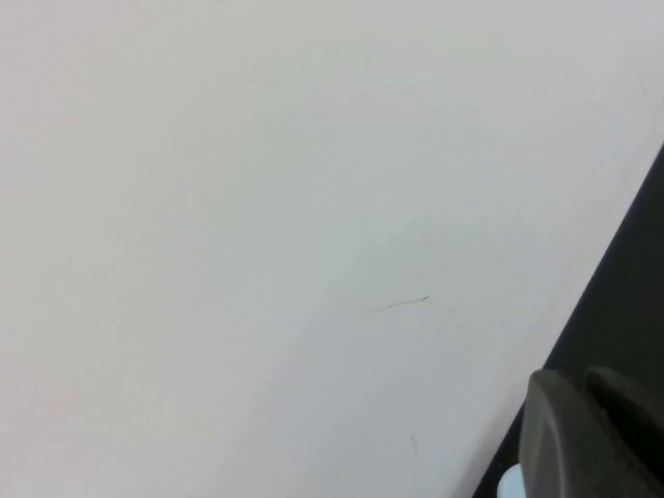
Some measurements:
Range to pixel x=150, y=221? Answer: about 0.444 m
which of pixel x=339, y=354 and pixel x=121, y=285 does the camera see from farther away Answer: pixel x=339, y=354
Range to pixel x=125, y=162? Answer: about 0.425 m
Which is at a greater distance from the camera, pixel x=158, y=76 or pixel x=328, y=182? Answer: pixel x=328, y=182
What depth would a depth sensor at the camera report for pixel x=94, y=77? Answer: about 0.396 m
